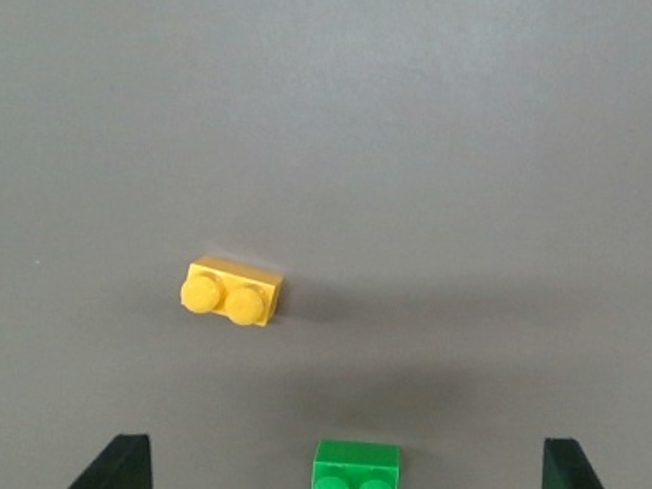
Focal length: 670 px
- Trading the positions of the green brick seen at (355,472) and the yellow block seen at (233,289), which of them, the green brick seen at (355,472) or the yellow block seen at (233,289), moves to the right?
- The yellow block
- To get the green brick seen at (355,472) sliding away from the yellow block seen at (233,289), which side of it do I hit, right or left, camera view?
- Left
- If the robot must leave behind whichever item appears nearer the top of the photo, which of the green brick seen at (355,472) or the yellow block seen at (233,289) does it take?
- The green brick
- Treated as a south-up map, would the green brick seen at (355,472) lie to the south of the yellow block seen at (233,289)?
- No
